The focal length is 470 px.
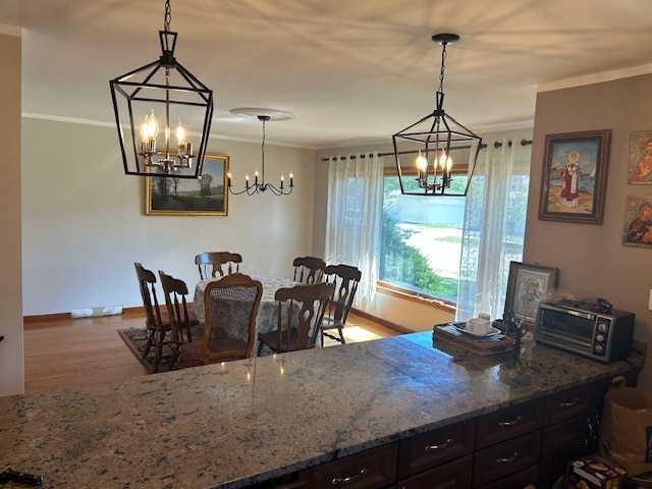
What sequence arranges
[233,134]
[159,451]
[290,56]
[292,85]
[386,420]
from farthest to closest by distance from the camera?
[233,134], [292,85], [290,56], [386,420], [159,451]

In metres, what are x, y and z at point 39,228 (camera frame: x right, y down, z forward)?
(-3.27, -0.18, 5.35)

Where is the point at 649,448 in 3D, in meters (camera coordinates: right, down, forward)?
(1.34, 0.84, 1.93)

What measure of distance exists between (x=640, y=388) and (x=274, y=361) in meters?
1.80

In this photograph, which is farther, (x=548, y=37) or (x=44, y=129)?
(x=44, y=129)

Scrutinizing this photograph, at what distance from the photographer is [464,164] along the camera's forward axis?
4.89m

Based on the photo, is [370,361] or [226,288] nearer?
[370,361]

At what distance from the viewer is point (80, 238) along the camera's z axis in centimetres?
560

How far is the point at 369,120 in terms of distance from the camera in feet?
14.8

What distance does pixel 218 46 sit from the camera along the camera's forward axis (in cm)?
242

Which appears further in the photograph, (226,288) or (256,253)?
(256,253)

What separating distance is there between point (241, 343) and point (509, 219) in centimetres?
263

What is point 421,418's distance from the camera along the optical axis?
1537mm

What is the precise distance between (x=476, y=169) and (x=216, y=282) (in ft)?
9.44

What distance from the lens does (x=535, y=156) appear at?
2.82m

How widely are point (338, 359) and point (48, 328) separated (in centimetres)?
443

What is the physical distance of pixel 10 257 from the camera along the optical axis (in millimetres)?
2346

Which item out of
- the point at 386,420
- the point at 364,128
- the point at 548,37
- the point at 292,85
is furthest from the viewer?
the point at 364,128

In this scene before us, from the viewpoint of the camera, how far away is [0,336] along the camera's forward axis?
233cm

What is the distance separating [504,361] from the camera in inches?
86.4

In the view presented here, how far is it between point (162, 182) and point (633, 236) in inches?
207

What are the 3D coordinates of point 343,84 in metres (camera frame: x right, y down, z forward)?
(0.12, -1.06, 3.10)

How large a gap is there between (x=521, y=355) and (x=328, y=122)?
10.4 ft
